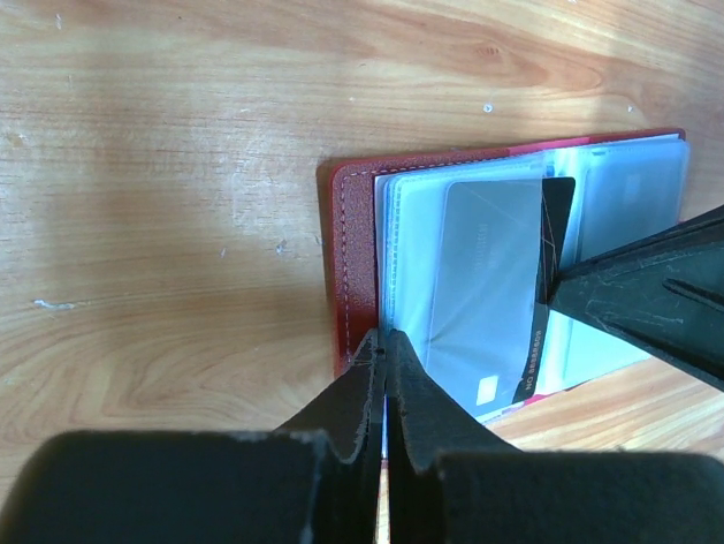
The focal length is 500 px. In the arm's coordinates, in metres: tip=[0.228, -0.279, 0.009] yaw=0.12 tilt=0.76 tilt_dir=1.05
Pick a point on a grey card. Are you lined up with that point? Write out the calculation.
Grey card: pixel (479, 277)
Going straight down, the gripper lands at: (374, 332)
Error right in the picture ~ 0.031 m
Error up in the picture ~ 0.016 m
Picture right, in the arm's axes = (cos(yaw), sin(yaw)) = (cos(0.12), sin(0.12)) = (0.993, 0.120)
Picture up, in the arm's axes = (-sin(yaw), cos(yaw)) = (-0.120, 0.993)
Move = error right * picture right + error up * picture up = 0.031 * (0.993, 0.120) + 0.016 * (-0.120, 0.993) = (0.029, 0.020) m
Target = tip + move = (0.228, -0.279) + (0.029, 0.020) = (0.257, -0.259) m
Distance to move = sqrt(0.029**2 + 0.020**2) = 0.035 m
Lined up (within 0.02 m)? 0.035 >= 0.02, so no
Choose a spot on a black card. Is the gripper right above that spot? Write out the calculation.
Black card: pixel (543, 284)
Going straight down, the gripper lands at: (374, 332)
Error right in the picture ~ 0.062 m
Error up in the picture ~ 0.010 m
Picture right, in the arm's axes = (cos(yaw), sin(yaw)) = (cos(0.12), sin(0.12)) = (0.993, 0.120)
Picture up, in the arm's axes = (-sin(yaw), cos(yaw)) = (-0.120, 0.993)
Move = error right * picture right + error up * picture up = 0.062 * (0.993, 0.120) + 0.010 * (-0.120, 0.993) = (0.060, 0.017) m
Target = tip + move = (0.228, -0.279) + (0.060, 0.017) = (0.288, -0.262) m
Distance to move = sqrt(0.060**2 + 0.017**2) = 0.062 m
Lined up (within 0.02 m)? 0.062 >= 0.02, so no
